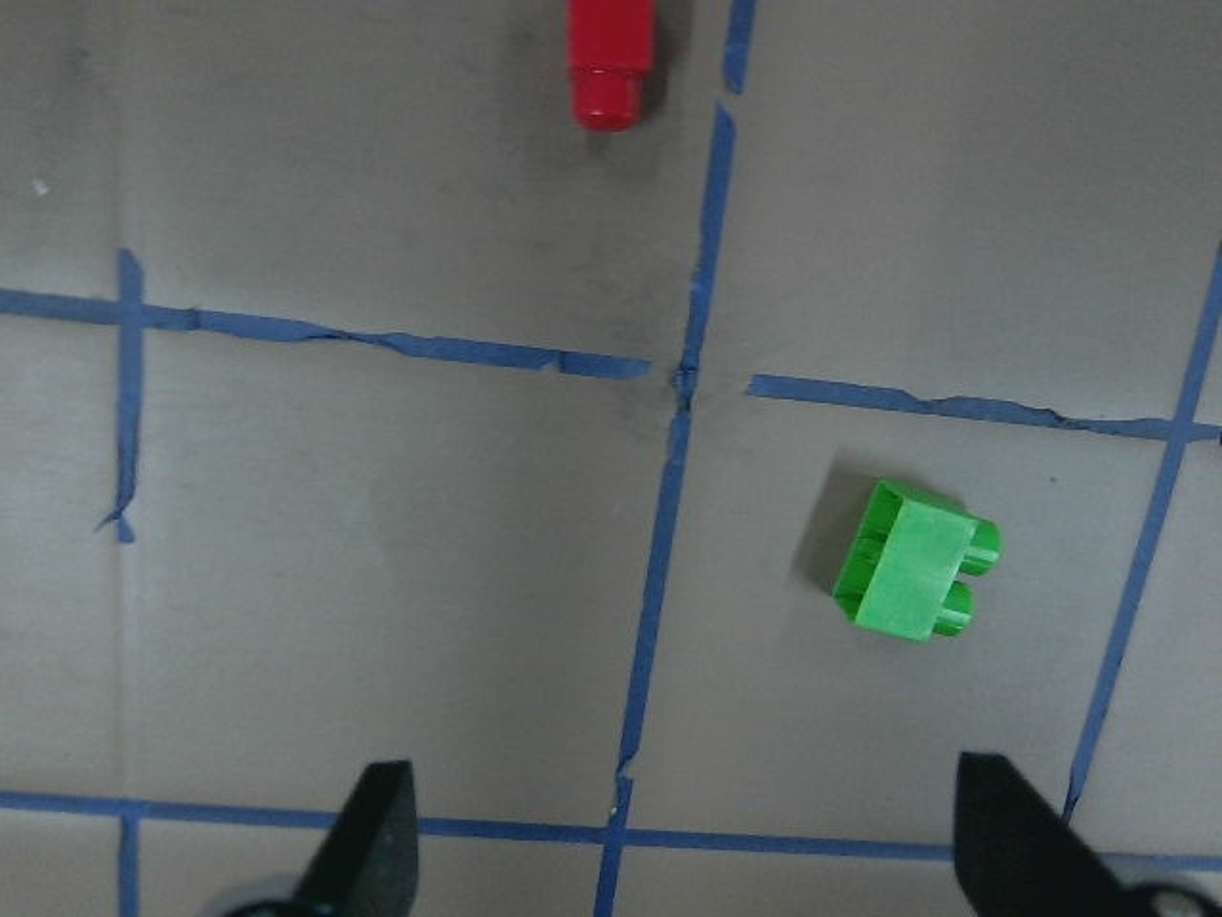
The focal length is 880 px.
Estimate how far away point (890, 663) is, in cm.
44.1
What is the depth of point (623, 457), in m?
0.40
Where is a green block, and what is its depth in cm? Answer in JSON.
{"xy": [915, 558], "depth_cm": 39.1}
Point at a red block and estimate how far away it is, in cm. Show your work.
Position in the image: (611, 48)
Edges: (569, 65), (653, 65)
Span in the image = 653 − 569 = 84 px
True span ≈ 3.2 cm
Depth = focal length × true span / span in the image = 880 × 3.2 / 84 = 33.5 cm
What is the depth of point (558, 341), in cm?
38.7
